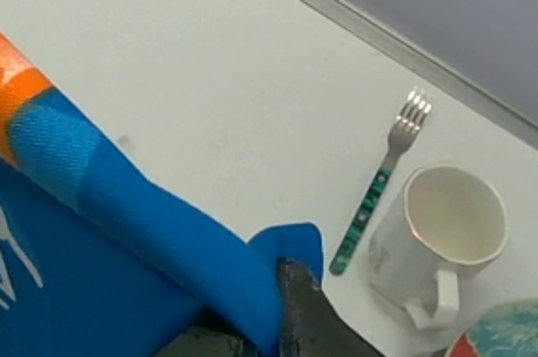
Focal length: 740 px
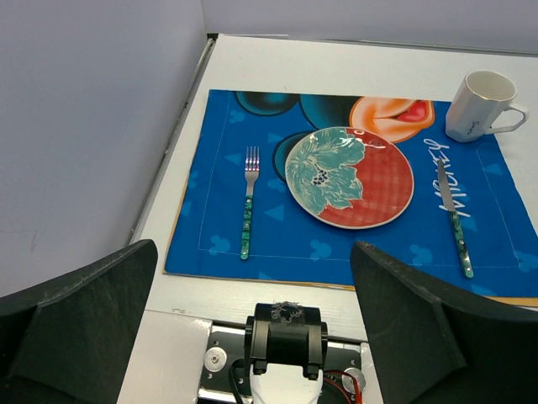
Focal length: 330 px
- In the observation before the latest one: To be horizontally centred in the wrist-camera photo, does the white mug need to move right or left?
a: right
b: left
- b: left
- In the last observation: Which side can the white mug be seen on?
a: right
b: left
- a: right
